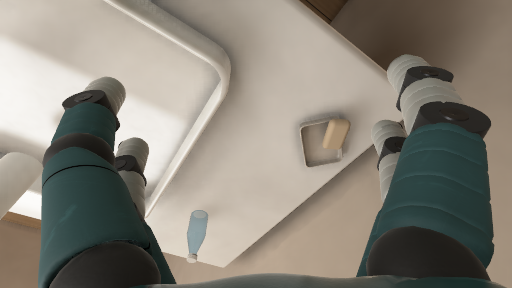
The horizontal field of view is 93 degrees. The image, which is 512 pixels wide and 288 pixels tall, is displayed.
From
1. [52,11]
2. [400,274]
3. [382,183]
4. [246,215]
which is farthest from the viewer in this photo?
[246,215]

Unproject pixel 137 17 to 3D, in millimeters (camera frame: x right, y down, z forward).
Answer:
(-164, -175, 339)

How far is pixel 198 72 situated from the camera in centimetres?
46.3

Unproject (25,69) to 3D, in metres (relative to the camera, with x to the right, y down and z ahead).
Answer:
(-0.424, -0.137, 0.450)

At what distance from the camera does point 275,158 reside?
60.5 cm

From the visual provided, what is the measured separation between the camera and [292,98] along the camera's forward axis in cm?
50.3

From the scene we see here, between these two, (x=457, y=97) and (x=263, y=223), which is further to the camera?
(x=263, y=223)

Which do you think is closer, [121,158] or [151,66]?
[121,158]

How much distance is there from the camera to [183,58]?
44.6 centimetres

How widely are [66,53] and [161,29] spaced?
0.218m

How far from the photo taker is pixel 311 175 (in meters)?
0.647

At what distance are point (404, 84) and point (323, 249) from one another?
64.4 cm

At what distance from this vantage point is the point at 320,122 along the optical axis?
1.708 ft

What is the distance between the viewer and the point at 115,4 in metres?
0.329

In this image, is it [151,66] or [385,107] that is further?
[385,107]

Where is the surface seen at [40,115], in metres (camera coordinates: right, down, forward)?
(-0.450, -0.060, 0.511)

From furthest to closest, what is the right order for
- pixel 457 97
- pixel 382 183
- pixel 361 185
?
pixel 361 185 > pixel 382 183 > pixel 457 97

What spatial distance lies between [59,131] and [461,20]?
81.5 centimetres

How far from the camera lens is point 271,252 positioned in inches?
33.18

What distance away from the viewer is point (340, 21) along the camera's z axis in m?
1.142

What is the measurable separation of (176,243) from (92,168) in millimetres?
873

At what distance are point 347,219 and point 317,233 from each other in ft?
0.359

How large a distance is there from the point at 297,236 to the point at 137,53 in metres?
0.653
